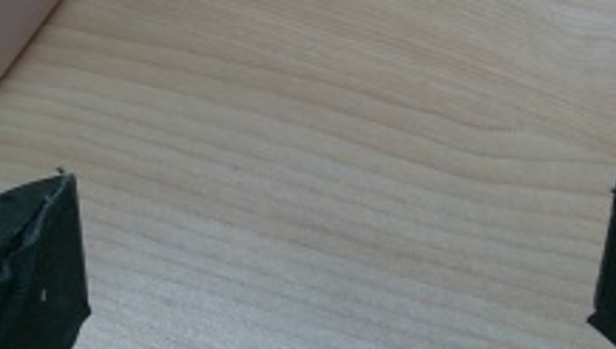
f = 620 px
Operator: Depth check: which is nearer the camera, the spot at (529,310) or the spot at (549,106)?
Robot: The spot at (529,310)
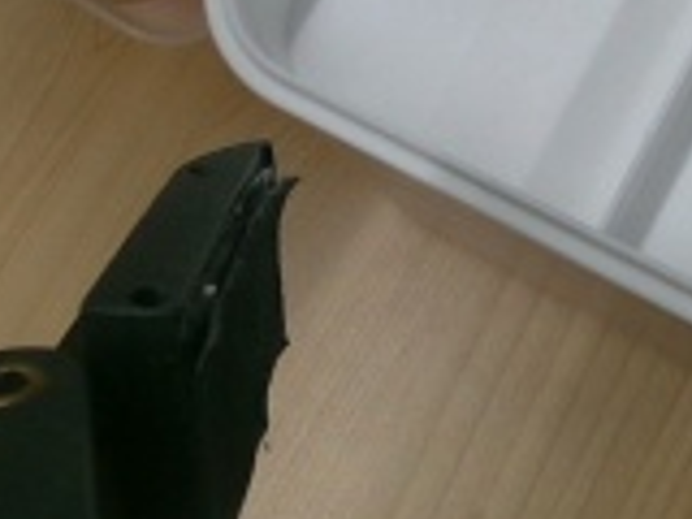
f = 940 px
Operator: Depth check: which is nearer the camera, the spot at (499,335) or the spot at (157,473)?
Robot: The spot at (157,473)
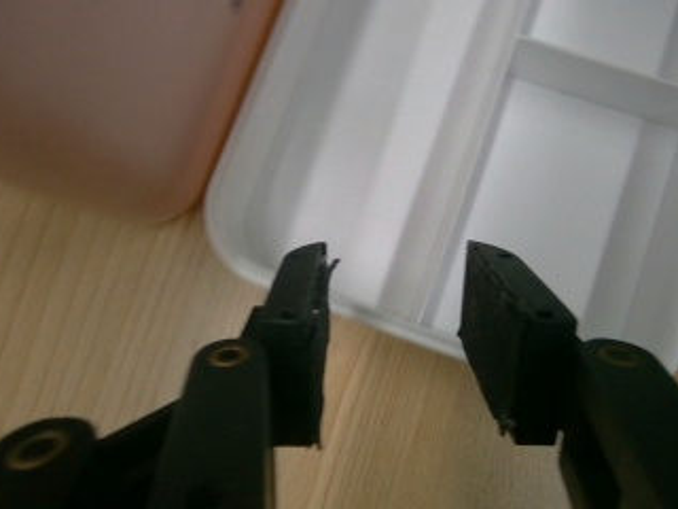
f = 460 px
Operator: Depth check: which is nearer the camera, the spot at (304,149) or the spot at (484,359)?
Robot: The spot at (484,359)
